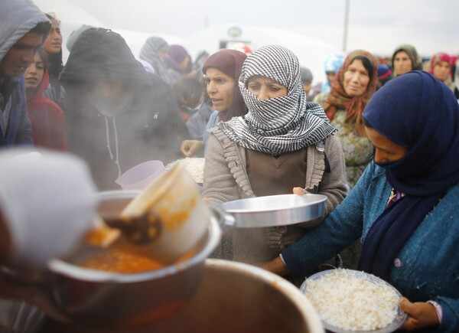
The black and white checkered scarf at column 278, row 112 — how wide is it in reality? Give it in m.
Answer:
0.41
How long do you think the metal tray at column 275, row 210 is? Give it in m.
Answer:
0.28
